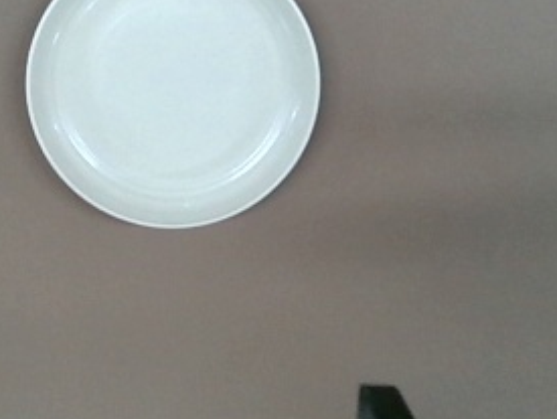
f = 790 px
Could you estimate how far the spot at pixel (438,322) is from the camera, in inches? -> about 24.4 in
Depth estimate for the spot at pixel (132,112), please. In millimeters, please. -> about 539 mm
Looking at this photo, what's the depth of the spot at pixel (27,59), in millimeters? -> about 523 mm
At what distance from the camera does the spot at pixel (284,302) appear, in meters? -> about 0.601 m
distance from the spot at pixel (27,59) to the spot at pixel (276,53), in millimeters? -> about 173 mm
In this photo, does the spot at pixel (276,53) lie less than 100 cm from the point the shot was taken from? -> yes
